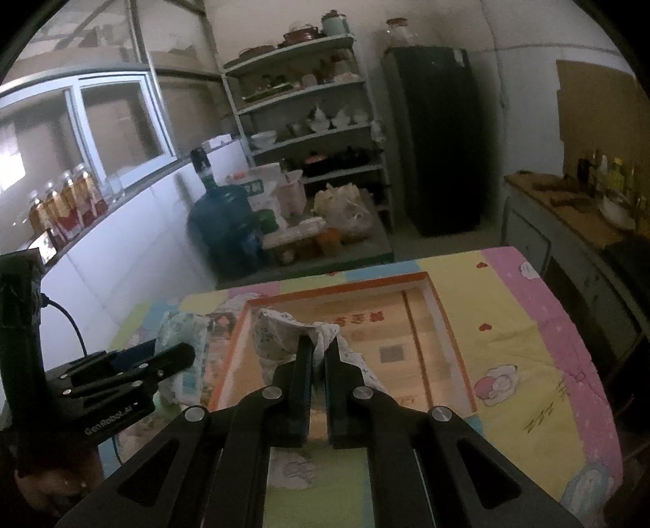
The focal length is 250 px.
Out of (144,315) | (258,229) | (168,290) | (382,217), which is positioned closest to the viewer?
(144,315)

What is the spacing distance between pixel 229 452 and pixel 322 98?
7.137ft

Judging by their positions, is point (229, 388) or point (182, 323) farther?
point (229, 388)

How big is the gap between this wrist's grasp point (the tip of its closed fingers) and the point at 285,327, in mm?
22

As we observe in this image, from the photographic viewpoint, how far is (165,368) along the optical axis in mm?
138

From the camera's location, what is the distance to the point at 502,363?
23.1 cm

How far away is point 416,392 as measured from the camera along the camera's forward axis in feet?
0.801

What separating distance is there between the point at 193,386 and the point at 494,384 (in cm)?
30.4

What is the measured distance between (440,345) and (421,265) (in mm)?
175

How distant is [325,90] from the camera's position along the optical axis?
1.590 metres

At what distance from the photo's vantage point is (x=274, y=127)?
180.8 cm

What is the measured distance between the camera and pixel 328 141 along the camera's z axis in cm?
182.8

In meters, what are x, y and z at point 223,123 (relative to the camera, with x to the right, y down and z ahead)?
(-0.833, -1.331, 1.743)

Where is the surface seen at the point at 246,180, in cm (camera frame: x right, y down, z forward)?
(-37.9, -50.5, 119.3)

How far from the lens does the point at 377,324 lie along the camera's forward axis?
33.7cm

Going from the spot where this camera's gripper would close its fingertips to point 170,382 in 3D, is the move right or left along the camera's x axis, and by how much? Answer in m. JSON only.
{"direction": "left", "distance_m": 0.112}

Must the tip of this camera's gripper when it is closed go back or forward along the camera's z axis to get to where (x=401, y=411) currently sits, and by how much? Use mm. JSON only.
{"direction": "back", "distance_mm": 61}

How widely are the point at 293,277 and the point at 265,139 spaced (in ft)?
4.097

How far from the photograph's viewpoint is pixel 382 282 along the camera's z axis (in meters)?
0.369

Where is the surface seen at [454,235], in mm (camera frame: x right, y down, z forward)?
(1081, -342, 1790)

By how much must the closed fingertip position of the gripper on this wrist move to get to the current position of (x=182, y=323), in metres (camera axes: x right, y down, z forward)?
(-0.108, -0.001, 0.042)

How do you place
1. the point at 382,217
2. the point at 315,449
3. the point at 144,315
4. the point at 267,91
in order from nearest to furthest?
the point at 315,449 < the point at 144,315 < the point at 267,91 < the point at 382,217

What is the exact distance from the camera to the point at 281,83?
157.3 centimetres

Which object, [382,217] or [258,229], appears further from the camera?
[382,217]

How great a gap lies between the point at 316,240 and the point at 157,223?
0.630 metres

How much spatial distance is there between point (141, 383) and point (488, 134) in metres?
2.207

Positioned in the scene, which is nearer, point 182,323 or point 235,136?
point 182,323
